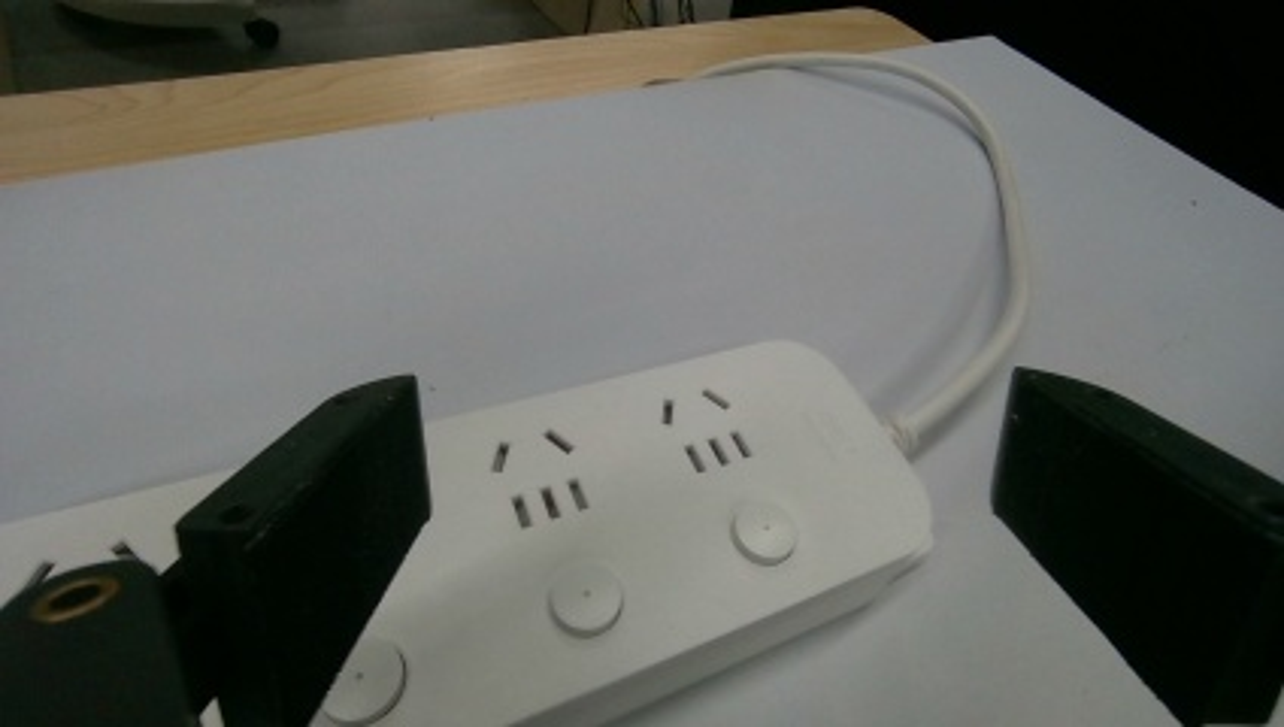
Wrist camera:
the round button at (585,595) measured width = 1.4 centimetres
